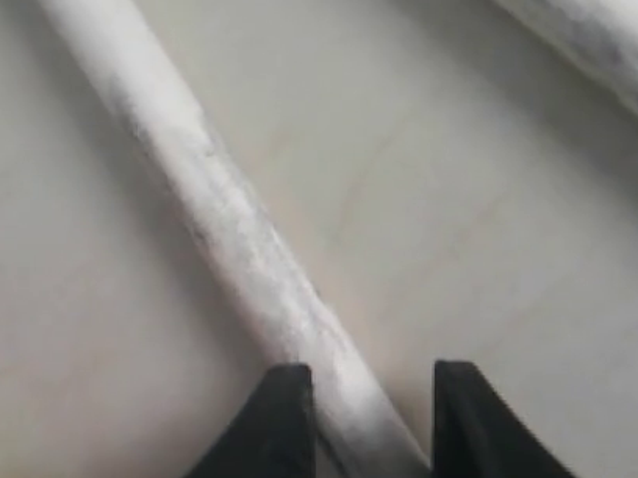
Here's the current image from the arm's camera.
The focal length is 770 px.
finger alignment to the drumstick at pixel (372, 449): 0.000m to the left; 0.005m down.
